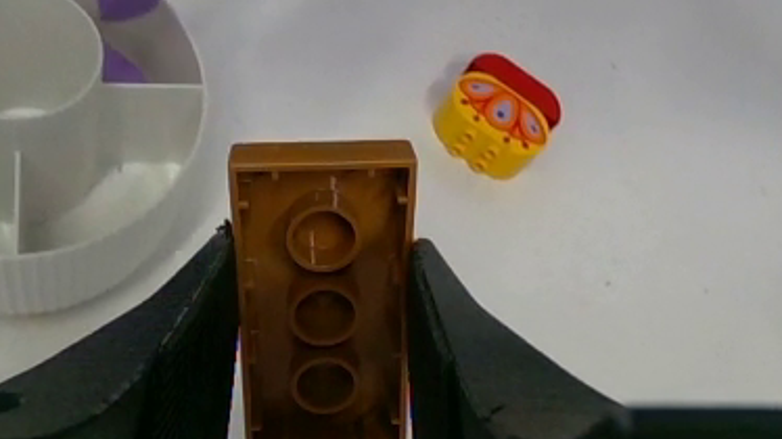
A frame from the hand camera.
Suppose the orange-brown lego located at (325, 212) and the yellow-and-red lego located at (496, 118) switched positions. On which side of the yellow-and-red lego located at (496, 118) would the orange-brown lego located at (325, 212) then be, right or left? -> Right
To find the orange-brown lego located at (325, 212) in the image after spotting the yellow-and-red lego located at (496, 118), should I look left or right? -> Left
If the yellow-and-red lego located at (496, 118) and the orange-brown lego located at (325, 212) swapped places, would the yellow-and-red lego located at (496, 118) end up closer to the camera than it is now? -> Yes
